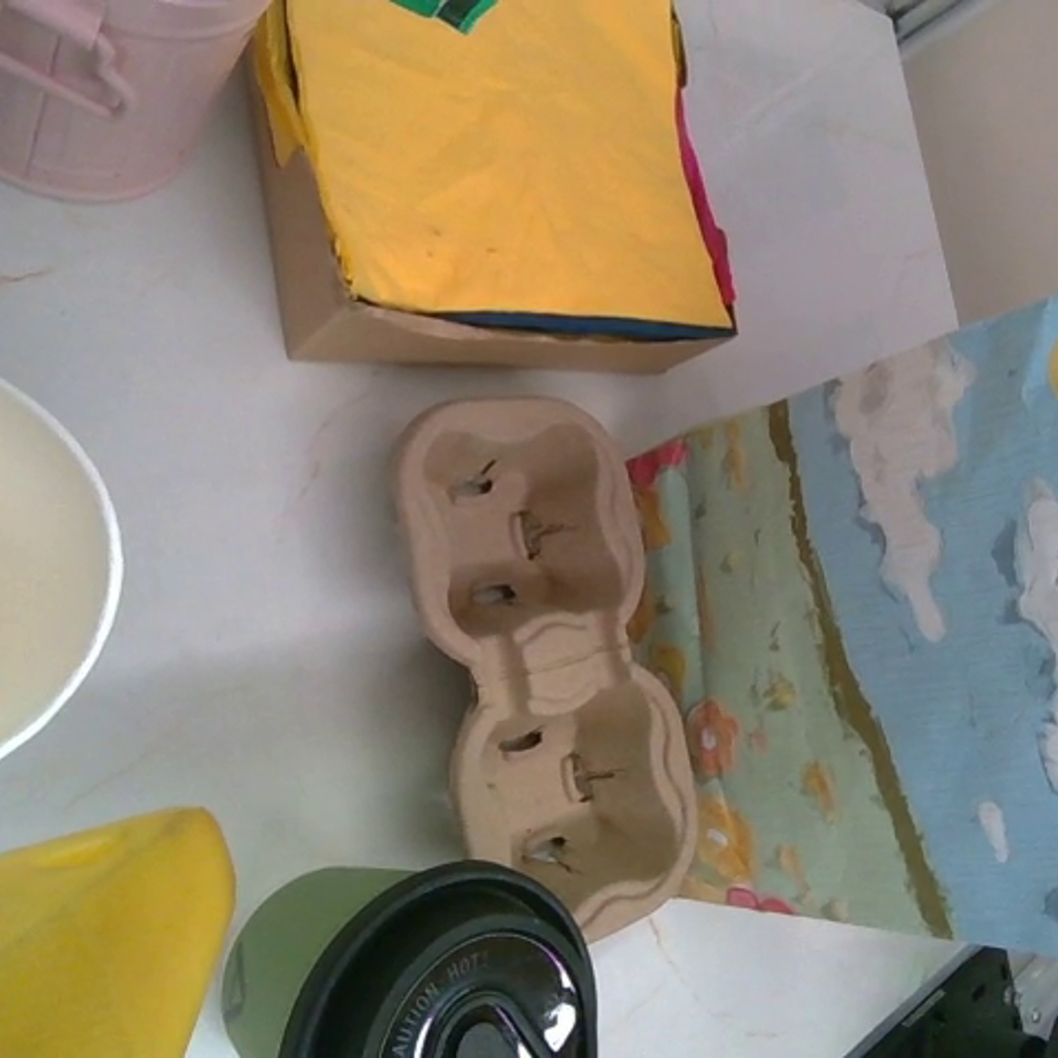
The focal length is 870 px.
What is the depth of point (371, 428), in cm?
35.6
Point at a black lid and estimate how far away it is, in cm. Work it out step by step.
Location: (466, 964)
Edges: (320, 959), (587, 959)
Size in pixels = 587 - 320 = 267 px
Actual size: about 7.1 cm
Depth = focal length * actual size / size in pixels = 870 * 7.1 / 267 = 23.1 cm
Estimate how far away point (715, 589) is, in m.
0.364
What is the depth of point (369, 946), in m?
0.212
